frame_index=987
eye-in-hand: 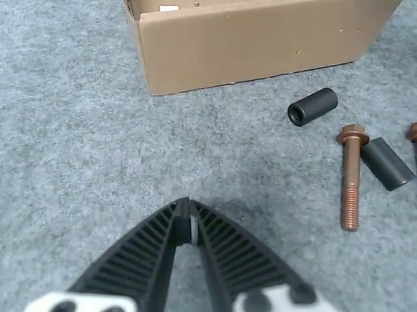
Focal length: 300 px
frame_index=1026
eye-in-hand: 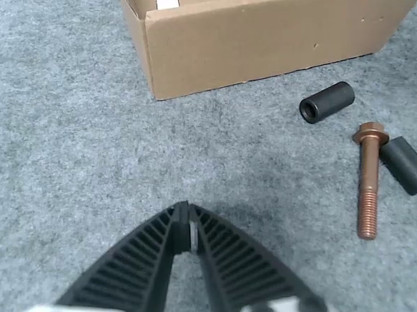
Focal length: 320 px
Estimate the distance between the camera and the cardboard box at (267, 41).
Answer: roughly 7.9 inches
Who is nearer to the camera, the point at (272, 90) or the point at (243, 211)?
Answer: the point at (243, 211)
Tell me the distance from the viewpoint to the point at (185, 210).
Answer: roughly 5.1 inches
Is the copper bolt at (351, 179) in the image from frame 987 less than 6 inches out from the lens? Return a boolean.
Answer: false
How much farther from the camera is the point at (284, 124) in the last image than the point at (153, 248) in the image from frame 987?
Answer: 4.6 inches
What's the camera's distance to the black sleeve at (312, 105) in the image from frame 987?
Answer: roughly 7.9 inches
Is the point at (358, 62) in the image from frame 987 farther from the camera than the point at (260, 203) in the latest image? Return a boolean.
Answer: true
